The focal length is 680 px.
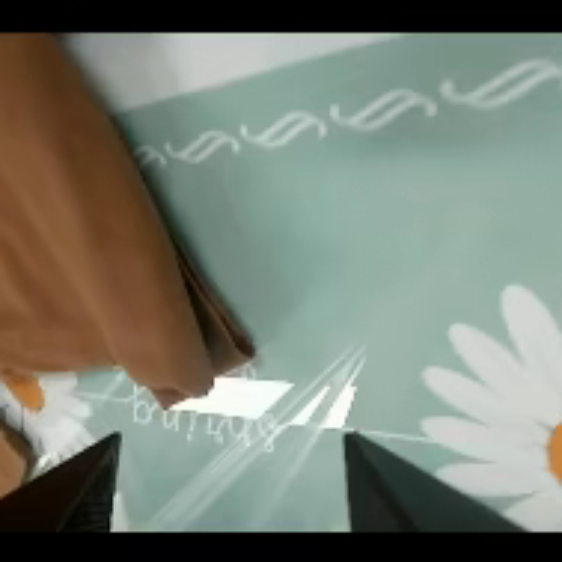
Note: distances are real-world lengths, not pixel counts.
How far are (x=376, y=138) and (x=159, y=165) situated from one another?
0.305 ft

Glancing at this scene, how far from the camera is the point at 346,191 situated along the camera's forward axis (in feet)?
0.753

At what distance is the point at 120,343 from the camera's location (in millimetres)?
286

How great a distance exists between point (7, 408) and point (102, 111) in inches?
10.16

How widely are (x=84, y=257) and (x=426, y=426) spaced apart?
0.495ft

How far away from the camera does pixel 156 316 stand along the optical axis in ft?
0.901

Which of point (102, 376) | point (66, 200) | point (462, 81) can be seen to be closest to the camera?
point (462, 81)

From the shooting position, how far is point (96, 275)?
0.911 feet

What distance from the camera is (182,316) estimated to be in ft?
0.911

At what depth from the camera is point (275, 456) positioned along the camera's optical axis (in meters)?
0.311

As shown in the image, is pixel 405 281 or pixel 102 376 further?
pixel 102 376

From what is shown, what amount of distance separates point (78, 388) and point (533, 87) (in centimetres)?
28.7

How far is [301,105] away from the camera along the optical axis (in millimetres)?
224

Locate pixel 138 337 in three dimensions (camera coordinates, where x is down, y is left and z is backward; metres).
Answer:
(0.024, 0.060, -0.280)

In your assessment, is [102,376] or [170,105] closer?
[170,105]

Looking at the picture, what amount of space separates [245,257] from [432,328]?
0.077 m

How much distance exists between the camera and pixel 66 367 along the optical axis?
14.23 inches

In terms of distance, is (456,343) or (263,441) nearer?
(456,343)

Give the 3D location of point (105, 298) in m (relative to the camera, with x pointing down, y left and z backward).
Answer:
(0.007, 0.073, -0.281)

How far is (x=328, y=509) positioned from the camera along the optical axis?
307mm

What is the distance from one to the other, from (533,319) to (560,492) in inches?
2.60

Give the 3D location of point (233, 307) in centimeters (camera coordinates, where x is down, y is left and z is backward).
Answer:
(1.1, 2.0, -28.2)

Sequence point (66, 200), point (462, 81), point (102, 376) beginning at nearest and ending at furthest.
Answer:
1. point (462, 81)
2. point (66, 200)
3. point (102, 376)
